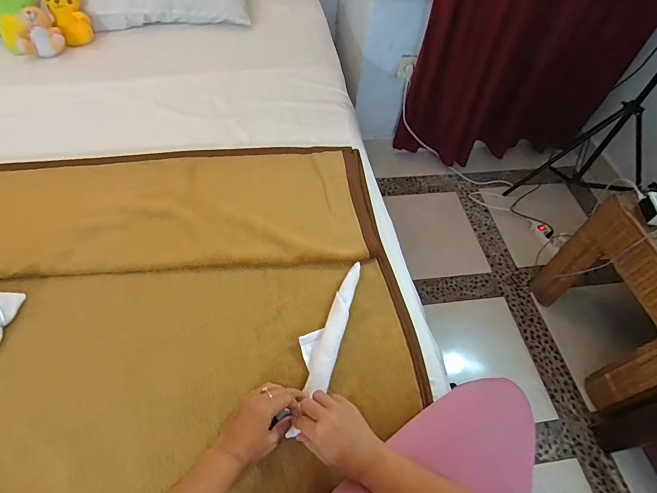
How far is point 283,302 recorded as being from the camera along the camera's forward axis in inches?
27.30

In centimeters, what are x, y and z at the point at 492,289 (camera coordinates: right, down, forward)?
(58.5, 15.5, 140.1)

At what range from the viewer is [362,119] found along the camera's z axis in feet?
5.378

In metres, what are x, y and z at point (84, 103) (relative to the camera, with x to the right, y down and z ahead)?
(-0.635, -0.372, 1.022)

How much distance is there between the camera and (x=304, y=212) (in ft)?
2.648

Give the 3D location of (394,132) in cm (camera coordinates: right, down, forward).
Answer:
(28.1, -48.1, 166.1)

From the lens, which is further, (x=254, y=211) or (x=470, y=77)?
(x=470, y=77)

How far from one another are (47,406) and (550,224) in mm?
1645

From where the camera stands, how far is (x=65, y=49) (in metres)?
1.115

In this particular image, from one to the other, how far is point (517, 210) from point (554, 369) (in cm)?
65.9

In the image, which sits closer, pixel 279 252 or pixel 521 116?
pixel 279 252

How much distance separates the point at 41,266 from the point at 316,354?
52.3 cm

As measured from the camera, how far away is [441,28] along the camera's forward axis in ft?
4.254

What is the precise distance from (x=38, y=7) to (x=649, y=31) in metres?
1.973

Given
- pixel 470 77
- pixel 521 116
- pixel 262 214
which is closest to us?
pixel 262 214

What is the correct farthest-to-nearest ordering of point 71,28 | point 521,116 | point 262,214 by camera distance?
point 521,116 > point 71,28 > point 262,214

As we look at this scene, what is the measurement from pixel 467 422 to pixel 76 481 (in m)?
0.575

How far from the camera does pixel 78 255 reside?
72.5cm

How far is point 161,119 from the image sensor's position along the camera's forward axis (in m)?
1.002

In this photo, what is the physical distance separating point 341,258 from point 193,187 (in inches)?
13.47

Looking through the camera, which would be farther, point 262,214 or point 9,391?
point 262,214

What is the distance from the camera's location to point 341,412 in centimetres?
53.5

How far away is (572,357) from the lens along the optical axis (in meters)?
1.565
